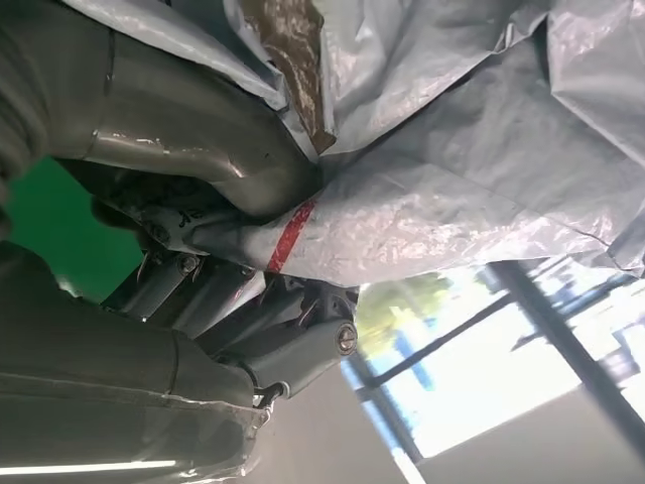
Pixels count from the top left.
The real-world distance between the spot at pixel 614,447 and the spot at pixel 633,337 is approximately 0.6 meters.
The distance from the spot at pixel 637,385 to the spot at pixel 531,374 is 0.5 meters.
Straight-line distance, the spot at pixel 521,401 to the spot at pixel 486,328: 0.4 meters.
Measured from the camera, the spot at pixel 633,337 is 2.3 meters away.
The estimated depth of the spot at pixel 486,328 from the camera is 2.6 meters.
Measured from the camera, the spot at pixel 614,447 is 2.2 meters away.
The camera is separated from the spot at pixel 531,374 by 2.4 meters.
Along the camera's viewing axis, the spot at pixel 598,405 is 2.3 meters out.
